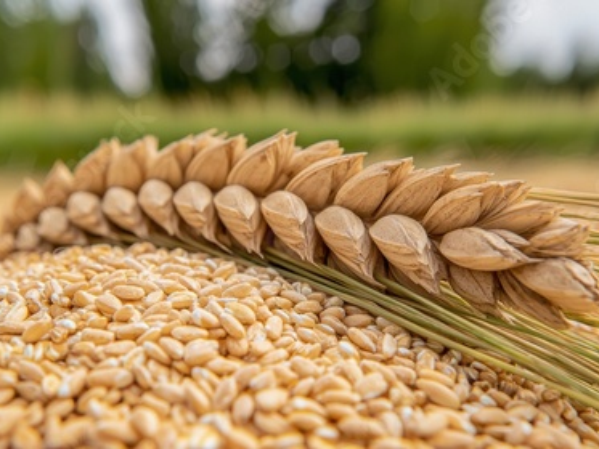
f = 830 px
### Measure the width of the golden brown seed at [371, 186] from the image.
6 millimetres

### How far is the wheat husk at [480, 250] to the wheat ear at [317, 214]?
29 millimetres

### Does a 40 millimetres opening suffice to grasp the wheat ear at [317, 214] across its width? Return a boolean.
true

